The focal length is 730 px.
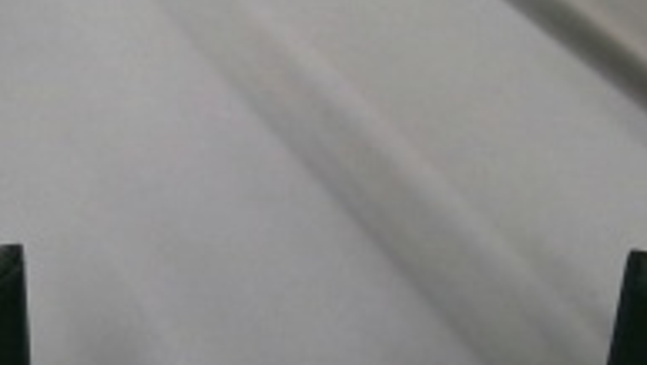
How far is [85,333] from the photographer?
12.4 centimetres

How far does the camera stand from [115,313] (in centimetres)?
12.7

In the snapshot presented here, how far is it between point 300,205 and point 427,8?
63 mm

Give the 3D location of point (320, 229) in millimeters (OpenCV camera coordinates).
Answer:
(-1, 9, 140)

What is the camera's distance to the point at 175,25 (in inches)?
6.62

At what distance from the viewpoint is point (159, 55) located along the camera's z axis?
163 mm

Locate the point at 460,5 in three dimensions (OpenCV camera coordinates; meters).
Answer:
(0.031, -0.041, 0.177)

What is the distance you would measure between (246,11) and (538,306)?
92 mm

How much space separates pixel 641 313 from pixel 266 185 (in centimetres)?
7.6

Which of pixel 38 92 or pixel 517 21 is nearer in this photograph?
pixel 38 92

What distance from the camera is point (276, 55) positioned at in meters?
0.165

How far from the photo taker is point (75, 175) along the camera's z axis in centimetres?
14.3

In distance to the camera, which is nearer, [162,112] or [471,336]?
[471,336]

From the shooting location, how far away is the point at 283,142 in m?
0.151

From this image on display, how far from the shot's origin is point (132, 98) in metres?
0.155

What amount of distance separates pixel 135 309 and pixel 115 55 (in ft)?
0.208

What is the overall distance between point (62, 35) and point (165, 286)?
0.232 feet

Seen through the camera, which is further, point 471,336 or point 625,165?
point 625,165

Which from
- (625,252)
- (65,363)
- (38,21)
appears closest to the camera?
(65,363)

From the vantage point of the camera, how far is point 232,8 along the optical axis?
0.565ft

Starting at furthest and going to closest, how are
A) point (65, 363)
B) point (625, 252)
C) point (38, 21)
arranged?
point (38, 21)
point (625, 252)
point (65, 363)

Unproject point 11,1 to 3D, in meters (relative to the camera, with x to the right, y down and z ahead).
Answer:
(-0.075, -0.043, 0.170)
